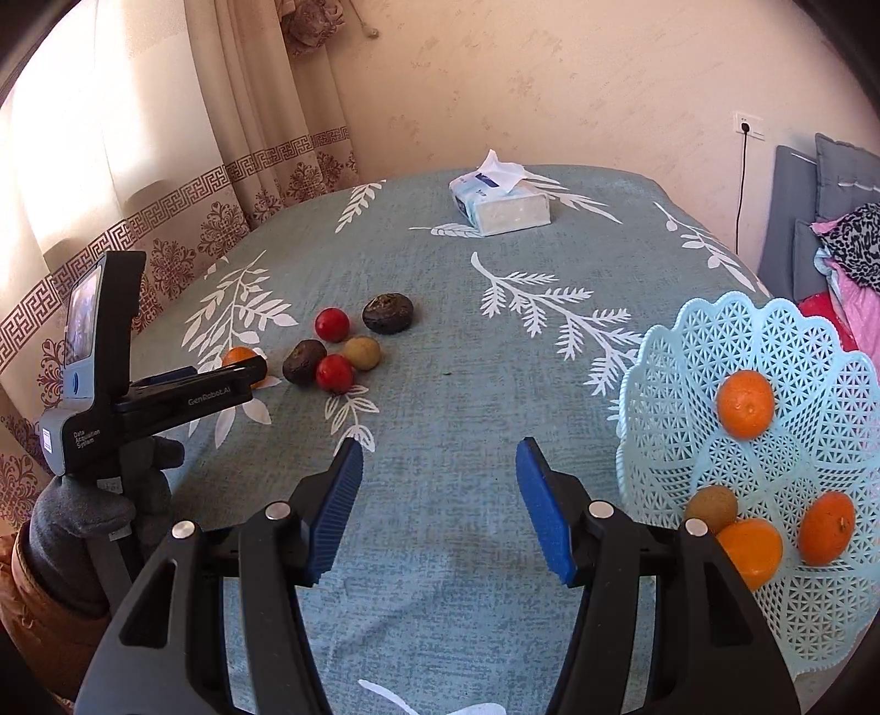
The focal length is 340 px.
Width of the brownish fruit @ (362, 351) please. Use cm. Approx. 2.6 centimeters
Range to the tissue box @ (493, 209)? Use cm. Approx. 34.6 centimeters
